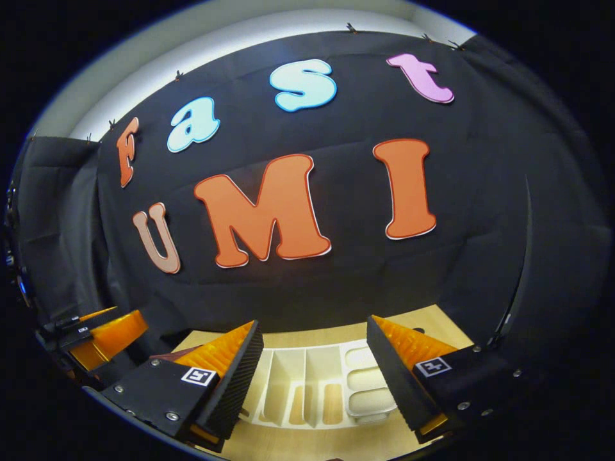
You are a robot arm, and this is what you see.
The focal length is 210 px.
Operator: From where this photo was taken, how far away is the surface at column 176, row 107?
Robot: ~46.0 centimetres
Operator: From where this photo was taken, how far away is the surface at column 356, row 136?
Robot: ~45.4 centimetres
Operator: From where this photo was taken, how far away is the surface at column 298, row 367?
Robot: ~38.9 centimetres
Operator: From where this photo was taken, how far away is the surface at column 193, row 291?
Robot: ~61.7 centimetres
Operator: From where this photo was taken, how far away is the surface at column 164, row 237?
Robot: ~55.6 centimetres
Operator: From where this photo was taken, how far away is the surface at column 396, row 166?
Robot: ~45.8 centimetres
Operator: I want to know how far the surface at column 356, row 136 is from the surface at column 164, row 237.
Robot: ~66.2 centimetres
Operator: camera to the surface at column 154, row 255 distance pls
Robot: ~57.9 centimetres
